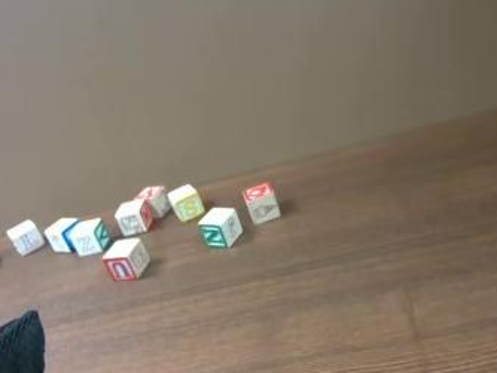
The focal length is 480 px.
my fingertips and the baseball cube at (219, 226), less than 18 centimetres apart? Nope.
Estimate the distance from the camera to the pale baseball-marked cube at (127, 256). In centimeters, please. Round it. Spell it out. Forty-seven centimetres.
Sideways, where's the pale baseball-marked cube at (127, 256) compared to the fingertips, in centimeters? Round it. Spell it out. Fifteen centimetres to the left.
